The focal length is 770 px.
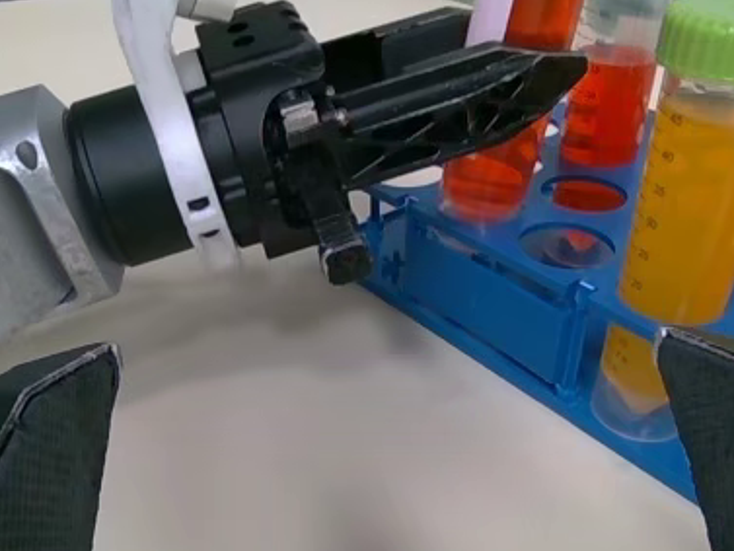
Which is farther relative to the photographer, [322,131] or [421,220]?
[421,220]

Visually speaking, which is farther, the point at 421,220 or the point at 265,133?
the point at 421,220

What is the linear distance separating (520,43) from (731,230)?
0.075 metres

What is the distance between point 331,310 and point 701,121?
148 millimetres

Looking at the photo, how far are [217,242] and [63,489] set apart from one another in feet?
0.442

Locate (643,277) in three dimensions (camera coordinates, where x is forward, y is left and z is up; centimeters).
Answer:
(20.6, -7.2, -0.1)

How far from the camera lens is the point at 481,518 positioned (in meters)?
0.205

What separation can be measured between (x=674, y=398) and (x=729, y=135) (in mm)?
103

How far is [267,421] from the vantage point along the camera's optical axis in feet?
0.772

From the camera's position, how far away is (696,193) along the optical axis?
0.188 m

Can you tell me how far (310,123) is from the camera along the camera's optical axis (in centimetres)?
18.8

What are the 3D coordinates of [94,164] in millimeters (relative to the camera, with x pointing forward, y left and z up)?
(196, 70, 29)

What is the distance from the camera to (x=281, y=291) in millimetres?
300

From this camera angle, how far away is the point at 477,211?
0.252 metres

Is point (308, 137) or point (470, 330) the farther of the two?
point (470, 330)

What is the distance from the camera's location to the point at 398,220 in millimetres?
277

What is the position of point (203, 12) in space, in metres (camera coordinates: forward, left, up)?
(0.194, 0.041, 0.066)

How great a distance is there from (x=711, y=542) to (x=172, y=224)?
15.5 cm

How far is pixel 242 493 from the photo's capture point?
21.0 centimetres

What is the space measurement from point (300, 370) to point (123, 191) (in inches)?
3.57

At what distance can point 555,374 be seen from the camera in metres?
0.237
